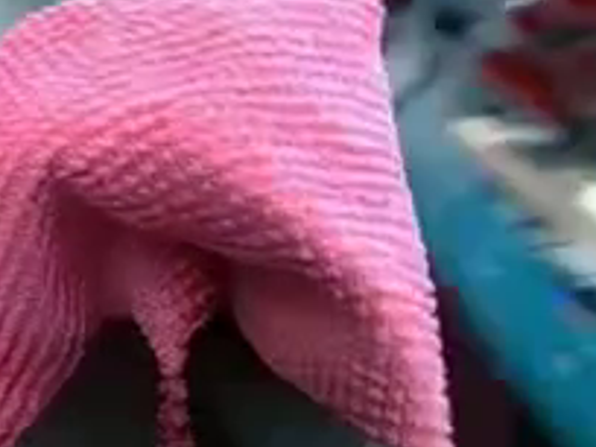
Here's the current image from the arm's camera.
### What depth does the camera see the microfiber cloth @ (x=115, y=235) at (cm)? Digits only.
9.1

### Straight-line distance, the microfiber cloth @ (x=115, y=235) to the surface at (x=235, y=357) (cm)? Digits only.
1.7

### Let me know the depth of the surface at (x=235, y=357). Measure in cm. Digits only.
9.6

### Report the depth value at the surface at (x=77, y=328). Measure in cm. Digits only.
9.2

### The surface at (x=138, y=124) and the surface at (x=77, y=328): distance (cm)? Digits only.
2.2

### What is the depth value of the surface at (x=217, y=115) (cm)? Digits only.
8.5

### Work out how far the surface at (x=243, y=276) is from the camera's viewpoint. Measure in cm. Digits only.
9.1

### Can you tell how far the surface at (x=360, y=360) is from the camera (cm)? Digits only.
8.7

